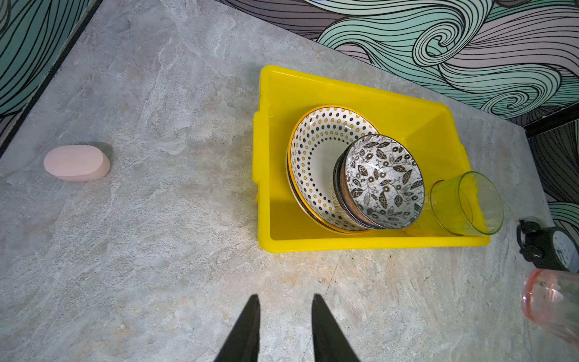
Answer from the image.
1. Estimate the distance between the fingertips and the pink oval block at pixel (77, 162).
(A) 1504 millimeters
(B) 316 millimeters
(C) 689 millimeters
(D) 3281 millimeters
(B) 316 millimeters
2. How far ahead of the fingertips, along the gripper's axis, is the black-white leafy bowl at pixel (378, 184)?
(A) 133 millimeters
(B) 521 millimeters
(C) 331 millimeters
(D) 210 millimeters
(D) 210 millimeters
3. Is the black-white leafy bowl at pixel (378, 184) left or right of the robot hand?
(A) right
(B) left
(A) right
